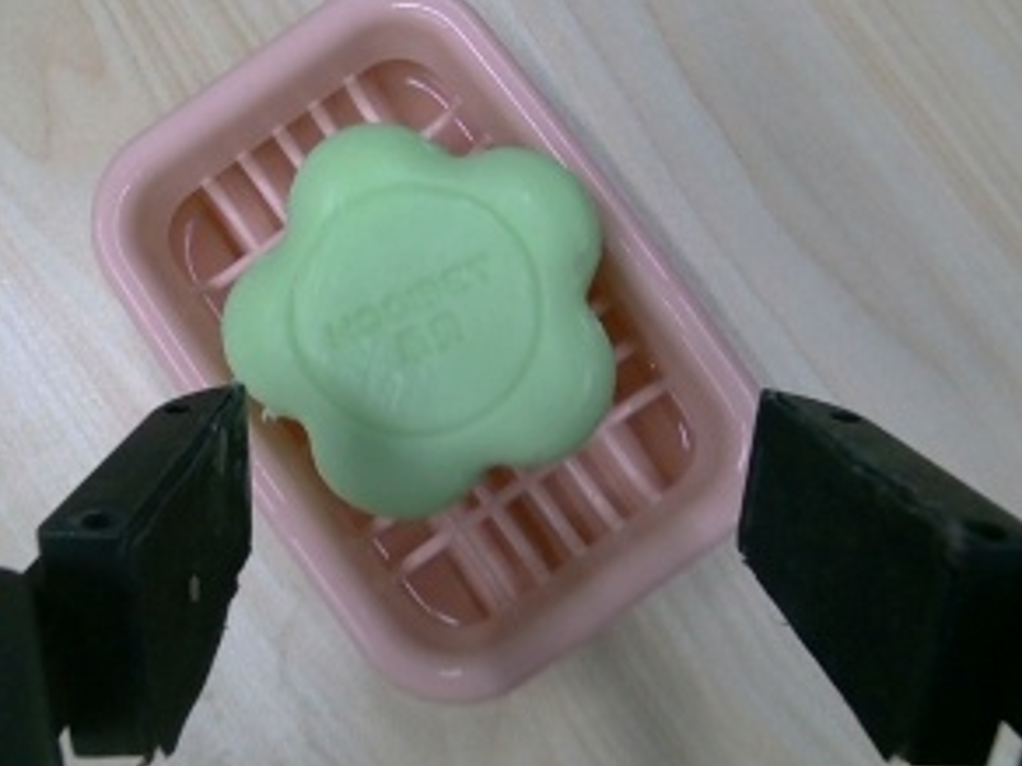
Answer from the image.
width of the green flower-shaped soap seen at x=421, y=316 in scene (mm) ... 58
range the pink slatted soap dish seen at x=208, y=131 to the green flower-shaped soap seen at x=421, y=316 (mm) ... 60
